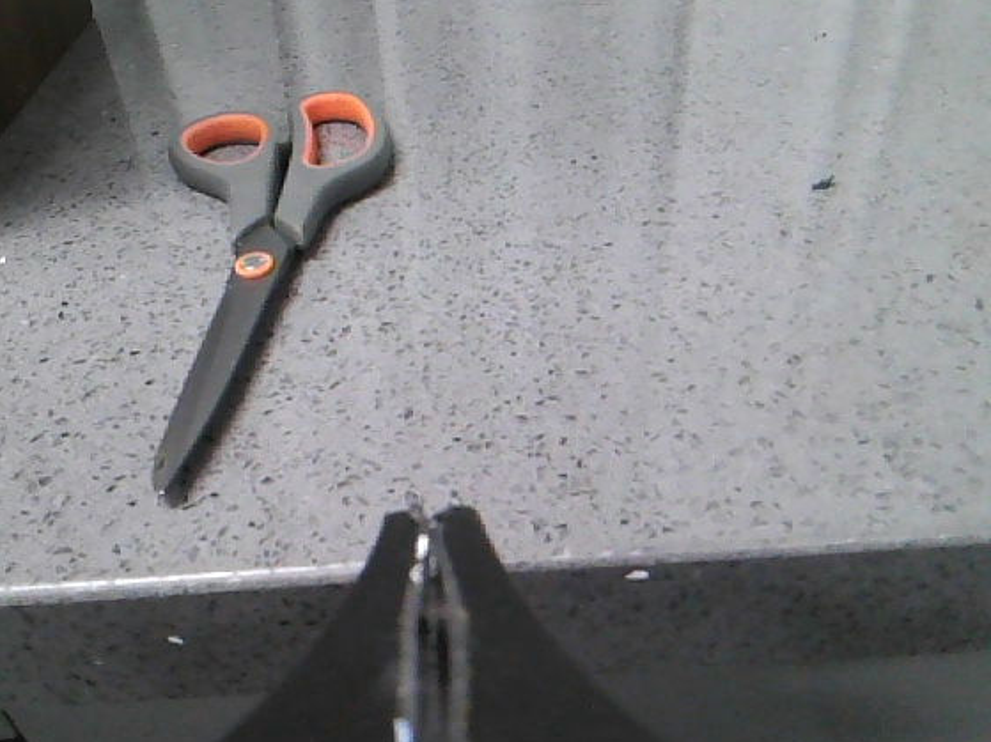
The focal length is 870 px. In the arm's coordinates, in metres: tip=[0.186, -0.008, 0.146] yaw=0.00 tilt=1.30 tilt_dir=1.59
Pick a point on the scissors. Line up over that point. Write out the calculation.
Scissors: pixel (279, 195)
Where the gripper would land: (462, 739)
Gap right in the image ~ -0.049 m
Gap up in the image ~ 0.182 m
Image right, in the arm's axes = (cos(yaw), sin(yaw)) = (cos(0.00), sin(0.00)) = (1.000, 0.000)
Image up, in the arm's axes = (-sin(yaw), cos(yaw)) = (0.000, 1.000)
Move = gap right * image right + gap up * image up = -0.049 * (1.000, 0.000) + 0.182 * (0.000, 1.000) = (-0.049, 0.182) m
Goal = tip + move = (0.186, -0.008) + (-0.049, 0.182) = (0.137, 0.174) m
Distance to move = sqrt((-0.049)**2 + 0.182**2) = 0.188 m
Lined up to begin with (within 0.02 m)? 0.188 >= 0.02, so no
